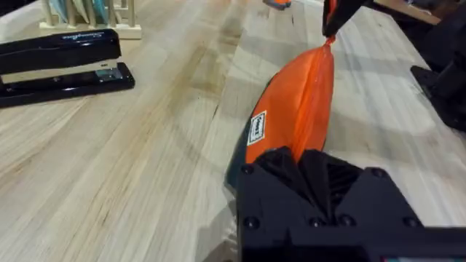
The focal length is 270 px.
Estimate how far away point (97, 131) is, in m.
0.267
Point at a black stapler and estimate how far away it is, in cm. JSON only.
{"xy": [57, 66], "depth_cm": 26.4}
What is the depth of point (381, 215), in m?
0.109
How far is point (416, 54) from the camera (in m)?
0.665
